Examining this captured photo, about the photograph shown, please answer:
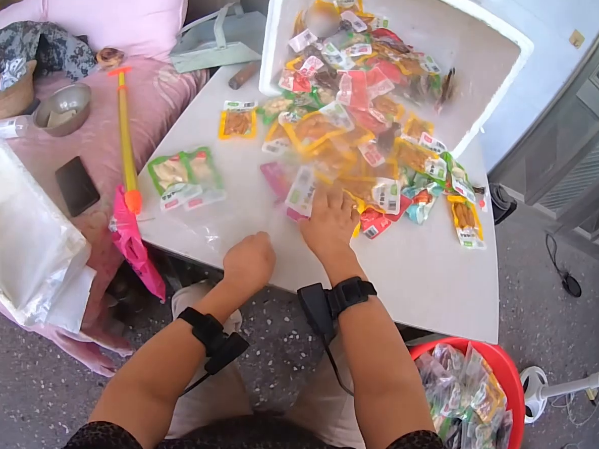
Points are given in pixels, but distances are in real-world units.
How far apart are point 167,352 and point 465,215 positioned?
0.655 metres

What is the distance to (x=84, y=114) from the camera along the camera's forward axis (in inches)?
25.01

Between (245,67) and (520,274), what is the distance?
58.85 inches

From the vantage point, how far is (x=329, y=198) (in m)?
0.482

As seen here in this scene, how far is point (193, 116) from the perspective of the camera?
650 mm

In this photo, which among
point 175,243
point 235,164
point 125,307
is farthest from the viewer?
point 125,307

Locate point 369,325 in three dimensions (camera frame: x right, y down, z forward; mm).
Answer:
(88, 126, 366)

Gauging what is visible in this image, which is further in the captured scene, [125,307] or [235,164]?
[125,307]

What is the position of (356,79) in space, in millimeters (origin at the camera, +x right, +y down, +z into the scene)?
(154, -381, 743)

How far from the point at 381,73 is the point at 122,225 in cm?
73.1

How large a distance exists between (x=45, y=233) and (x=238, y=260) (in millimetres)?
381

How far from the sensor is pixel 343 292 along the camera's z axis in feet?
1.313

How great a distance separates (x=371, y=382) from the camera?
0.317 metres

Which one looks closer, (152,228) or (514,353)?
(152,228)

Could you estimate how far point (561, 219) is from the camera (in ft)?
4.363

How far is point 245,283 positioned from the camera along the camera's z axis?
0.428 meters

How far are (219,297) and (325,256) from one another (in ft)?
0.528

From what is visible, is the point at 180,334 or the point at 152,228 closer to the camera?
the point at 180,334

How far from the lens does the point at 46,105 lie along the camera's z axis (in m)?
0.619

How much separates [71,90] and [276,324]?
3.111 ft

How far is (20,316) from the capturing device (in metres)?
0.360

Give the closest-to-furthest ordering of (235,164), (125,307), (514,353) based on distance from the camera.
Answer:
(235,164) < (125,307) < (514,353)

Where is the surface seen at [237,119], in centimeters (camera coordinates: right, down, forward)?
(-13.4, -23.4, 64.8)
